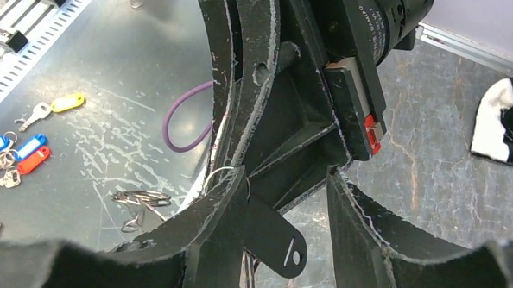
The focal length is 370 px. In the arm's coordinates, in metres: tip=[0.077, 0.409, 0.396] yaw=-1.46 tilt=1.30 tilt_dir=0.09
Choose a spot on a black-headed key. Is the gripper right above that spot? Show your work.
Black-headed key: pixel (277, 241)
Going straight down, the gripper lands at: (284, 190)
Error right in the image ≈ -0.003 m
Error up in the image ≈ -0.023 m
Image right, in the arm's axes = (cos(yaw), sin(yaw)) = (cos(-1.46), sin(-1.46)) = (0.111, -0.994)
Image up, in the arm's axes = (-sin(yaw), cos(yaw)) = (0.994, 0.111)
Move = error right · image right + error up · image up = -0.003 · (0.111, -0.994) + (-0.023) · (0.994, 0.111) = (-0.023, 0.000) m
Goal = tip + move = (0.077, 0.409) + (-0.023, 0.000) = (0.054, 0.409) m
Length of the move = √((-0.023)² + 0.000²) = 0.023 m
Lined up (within 0.02 m)? 0.023 ≥ 0.02, so no
